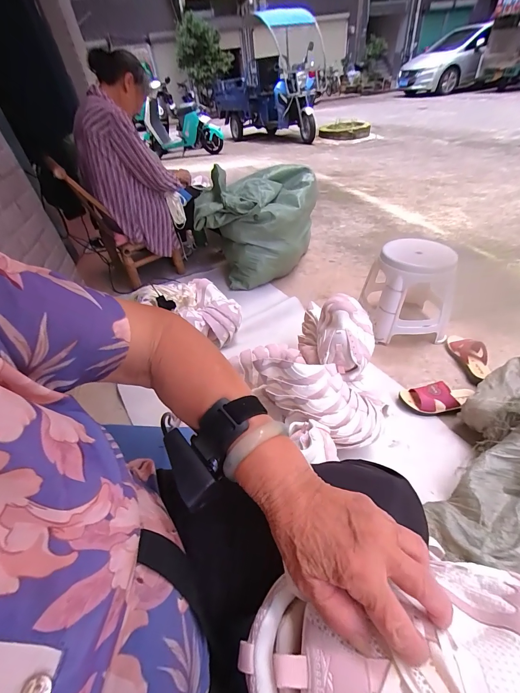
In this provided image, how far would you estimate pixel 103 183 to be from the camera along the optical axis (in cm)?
122.5

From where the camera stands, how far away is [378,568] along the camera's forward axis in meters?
0.195

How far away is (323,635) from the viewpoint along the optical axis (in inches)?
8.45

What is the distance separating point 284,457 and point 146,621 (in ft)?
0.518

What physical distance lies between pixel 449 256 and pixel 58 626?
1.184 metres

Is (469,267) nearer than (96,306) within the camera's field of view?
No

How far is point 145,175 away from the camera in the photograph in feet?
4.068

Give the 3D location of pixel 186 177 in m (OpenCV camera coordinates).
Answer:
(-0.358, -0.820, 1.466)

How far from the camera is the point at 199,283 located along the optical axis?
1204 mm

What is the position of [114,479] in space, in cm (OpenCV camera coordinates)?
(-10.5, 9.6, 21.8)

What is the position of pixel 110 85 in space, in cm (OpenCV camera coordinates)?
(-56.8, -98.9, 114.8)

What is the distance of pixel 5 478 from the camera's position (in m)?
0.160

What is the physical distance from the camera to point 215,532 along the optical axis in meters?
0.328

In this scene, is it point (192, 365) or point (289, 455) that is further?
point (192, 365)

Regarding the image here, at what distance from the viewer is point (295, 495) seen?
0.743ft

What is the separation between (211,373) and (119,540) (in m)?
0.141

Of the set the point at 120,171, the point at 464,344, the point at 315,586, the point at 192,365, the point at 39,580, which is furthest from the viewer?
the point at 120,171

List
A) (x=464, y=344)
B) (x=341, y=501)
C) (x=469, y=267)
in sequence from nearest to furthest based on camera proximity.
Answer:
(x=341, y=501), (x=464, y=344), (x=469, y=267)

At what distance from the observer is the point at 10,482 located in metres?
0.162

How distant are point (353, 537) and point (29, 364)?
25.0cm

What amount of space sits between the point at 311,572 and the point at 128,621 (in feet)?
0.461

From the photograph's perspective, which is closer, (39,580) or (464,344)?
(39,580)

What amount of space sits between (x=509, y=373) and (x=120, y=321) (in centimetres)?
98.3
